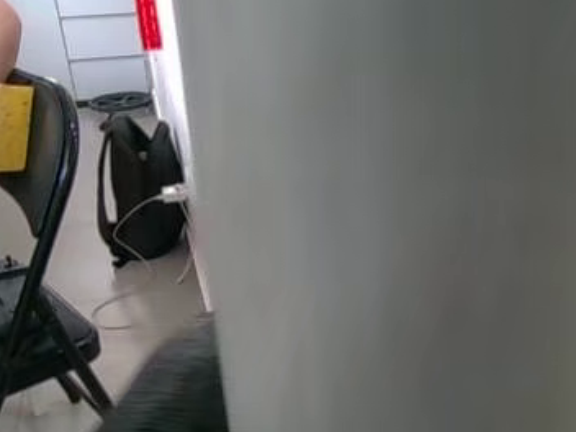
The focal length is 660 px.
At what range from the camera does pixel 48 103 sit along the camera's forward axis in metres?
0.86

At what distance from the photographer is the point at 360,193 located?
5.4 centimetres

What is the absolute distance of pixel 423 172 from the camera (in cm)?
5.2

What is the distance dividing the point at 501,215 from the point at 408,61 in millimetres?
14

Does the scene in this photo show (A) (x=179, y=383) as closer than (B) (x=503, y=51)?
No

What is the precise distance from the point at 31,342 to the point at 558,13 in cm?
88.4

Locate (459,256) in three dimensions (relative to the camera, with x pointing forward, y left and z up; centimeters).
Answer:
(5.3, -1.4, -0.3)

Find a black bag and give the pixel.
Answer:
[136, 187]

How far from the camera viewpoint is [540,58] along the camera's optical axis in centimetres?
4.8

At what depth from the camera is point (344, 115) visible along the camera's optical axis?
0.175 feet

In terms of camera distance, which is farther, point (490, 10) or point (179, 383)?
point (179, 383)

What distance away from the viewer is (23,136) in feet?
2.89

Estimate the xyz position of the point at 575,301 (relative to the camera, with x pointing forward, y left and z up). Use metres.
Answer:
(0.053, -0.024, -0.007)

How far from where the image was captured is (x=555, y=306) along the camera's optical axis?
0.05m

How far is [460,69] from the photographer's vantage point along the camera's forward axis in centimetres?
5.0
